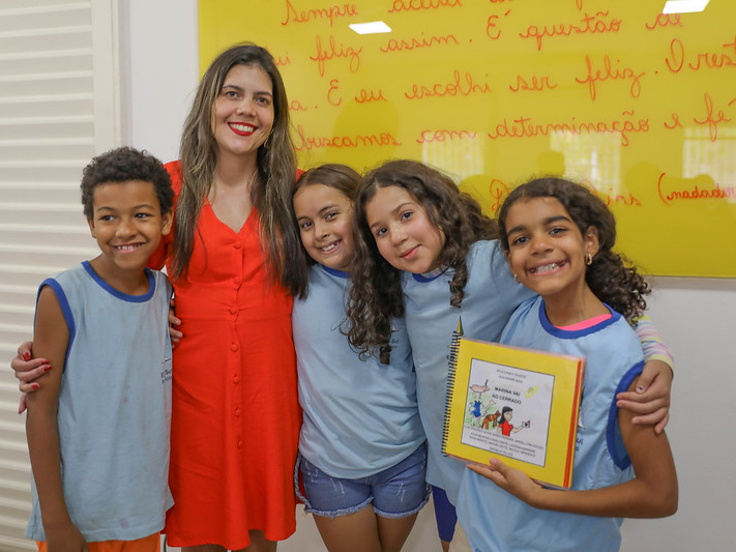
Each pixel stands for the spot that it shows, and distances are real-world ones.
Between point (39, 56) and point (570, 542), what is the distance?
2371mm

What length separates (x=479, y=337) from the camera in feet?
4.28

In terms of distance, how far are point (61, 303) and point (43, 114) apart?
1309mm

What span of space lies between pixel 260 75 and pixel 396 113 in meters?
0.52

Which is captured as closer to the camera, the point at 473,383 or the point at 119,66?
the point at 473,383

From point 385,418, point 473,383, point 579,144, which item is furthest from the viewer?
point 579,144

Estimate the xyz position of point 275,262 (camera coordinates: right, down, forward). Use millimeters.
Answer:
(-238, -35, 1443)

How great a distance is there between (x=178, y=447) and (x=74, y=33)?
1623 mm

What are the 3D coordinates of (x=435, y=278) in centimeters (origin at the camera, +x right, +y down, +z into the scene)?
(16, 1, 134)

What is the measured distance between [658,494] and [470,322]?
1.65ft

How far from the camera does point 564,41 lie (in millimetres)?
1680

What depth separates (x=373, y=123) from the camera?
187 cm

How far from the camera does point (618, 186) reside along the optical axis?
1682mm

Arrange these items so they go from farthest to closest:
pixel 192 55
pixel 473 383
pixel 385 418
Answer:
1. pixel 192 55
2. pixel 385 418
3. pixel 473 383

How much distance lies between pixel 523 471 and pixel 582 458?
11 cm

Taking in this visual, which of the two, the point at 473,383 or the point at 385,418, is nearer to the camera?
the point at 473,383

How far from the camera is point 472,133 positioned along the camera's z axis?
1.78m

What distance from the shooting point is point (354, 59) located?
6.12 ft

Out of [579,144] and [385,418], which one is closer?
[385,418]

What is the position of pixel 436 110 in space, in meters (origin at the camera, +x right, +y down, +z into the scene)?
(0.22, -0.54, 1.81)

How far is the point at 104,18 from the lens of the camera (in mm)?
2052

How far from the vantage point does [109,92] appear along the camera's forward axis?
6.78 feet

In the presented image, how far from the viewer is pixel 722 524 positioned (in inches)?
67.8
